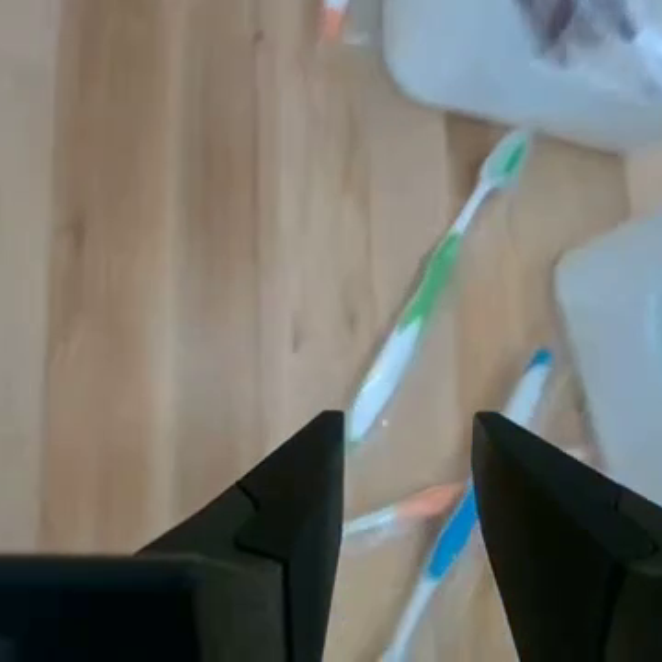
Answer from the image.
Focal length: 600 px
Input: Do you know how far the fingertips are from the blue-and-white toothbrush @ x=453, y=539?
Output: 17.0 cm
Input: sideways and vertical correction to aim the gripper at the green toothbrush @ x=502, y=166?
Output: Right: 6.8 cm, then up: 2.8 cm
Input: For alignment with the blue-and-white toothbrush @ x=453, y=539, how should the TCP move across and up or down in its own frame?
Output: Right: 3.4 cm, then down: 11.9 cm
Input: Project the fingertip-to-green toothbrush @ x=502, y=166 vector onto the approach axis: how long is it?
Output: 22.5 cm
